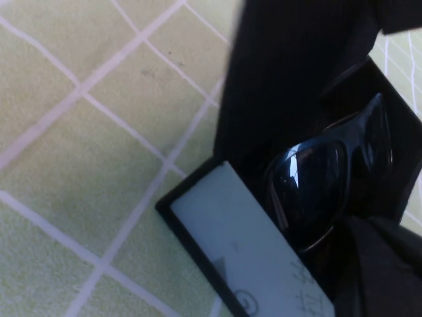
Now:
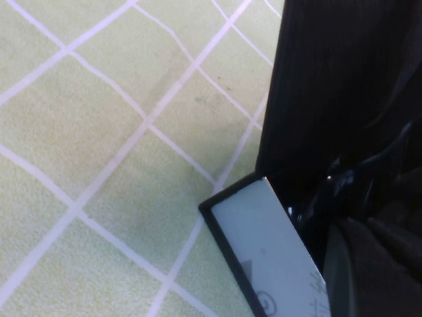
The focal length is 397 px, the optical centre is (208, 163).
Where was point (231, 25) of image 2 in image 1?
[184, 3]
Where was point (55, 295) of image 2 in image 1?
out of view
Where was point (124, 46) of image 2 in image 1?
[55, 10]
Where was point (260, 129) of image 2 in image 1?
[217, 107]
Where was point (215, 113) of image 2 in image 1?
[164, 87]
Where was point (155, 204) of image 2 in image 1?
[89, 178]
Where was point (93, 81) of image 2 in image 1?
[14, 42]
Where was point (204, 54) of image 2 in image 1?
[153, 27]
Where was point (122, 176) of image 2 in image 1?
[47, 145]
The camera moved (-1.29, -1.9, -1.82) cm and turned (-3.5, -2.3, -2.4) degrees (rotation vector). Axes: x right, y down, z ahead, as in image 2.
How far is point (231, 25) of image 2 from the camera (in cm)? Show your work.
In image 1: (184, 3)
Lens distortion: small
With the camera's turn undone = (184, 3) rotated by (3.5, 2.3, 2.4) degrees = (207, -26)
Parallax in y = -26 - 25 = -51 px
Pixels from centre = -26 - 163 = -189 px
Depth = (focal length × move down - pixels from centre × move ahead) / parallax = (397 × (-1.9) - (-189) × (-1.82)) / (-51) = (-754.3 - 343.98) / (-51) = -1098.28 / (-51) = 21.5 cm
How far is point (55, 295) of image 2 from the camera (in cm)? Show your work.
In image 1: out of view, so can't triangulate
Depth by eye ≈ 11.2 cm
